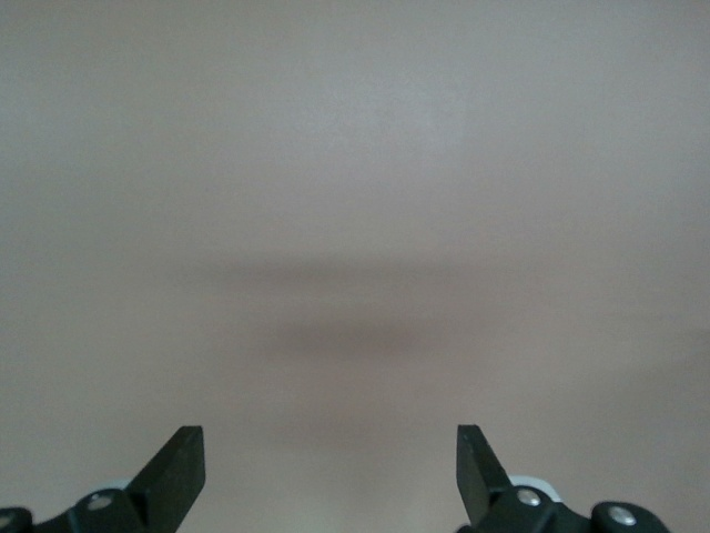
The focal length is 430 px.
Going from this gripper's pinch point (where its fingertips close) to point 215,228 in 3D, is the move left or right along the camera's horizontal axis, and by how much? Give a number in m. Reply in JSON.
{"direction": "left", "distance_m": 0.172}

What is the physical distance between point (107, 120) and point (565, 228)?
586 mm

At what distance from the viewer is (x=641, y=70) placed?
50.2 cm

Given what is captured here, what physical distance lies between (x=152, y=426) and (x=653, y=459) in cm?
72.0

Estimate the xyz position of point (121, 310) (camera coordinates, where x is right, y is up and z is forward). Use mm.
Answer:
(-317, -52, 572)

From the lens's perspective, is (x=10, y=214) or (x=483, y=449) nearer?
(x=483, y=449)

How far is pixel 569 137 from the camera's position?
52.1cm

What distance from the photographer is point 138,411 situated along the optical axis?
23.78 inches

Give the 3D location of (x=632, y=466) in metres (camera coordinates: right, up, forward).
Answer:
(0.397, -0.283, 0.616)

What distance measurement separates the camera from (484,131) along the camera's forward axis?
0.52m

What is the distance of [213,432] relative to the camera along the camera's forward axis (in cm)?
61.3

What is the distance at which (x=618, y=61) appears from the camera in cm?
50.0

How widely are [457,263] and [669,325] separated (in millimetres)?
299

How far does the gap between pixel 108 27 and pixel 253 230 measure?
287 mm

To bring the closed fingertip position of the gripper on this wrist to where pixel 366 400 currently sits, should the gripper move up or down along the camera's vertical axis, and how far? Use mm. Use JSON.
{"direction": "down", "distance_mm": 118}

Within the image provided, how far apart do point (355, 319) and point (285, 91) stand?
0.978 ft

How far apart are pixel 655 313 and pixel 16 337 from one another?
862 mm

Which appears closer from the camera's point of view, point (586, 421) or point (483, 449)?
point (483, 449)

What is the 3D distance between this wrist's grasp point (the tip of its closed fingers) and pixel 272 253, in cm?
41.5

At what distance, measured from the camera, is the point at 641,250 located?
54.9 cm

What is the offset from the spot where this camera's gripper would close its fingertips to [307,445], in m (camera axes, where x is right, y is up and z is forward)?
(-0.062, -0.188, 0.451)

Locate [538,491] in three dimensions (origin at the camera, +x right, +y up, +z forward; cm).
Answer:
(4.7, -5.7, 11.1)

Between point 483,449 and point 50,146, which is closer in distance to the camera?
point 483,449

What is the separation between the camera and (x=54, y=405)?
0.60 m

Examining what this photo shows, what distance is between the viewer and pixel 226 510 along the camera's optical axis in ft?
2.10
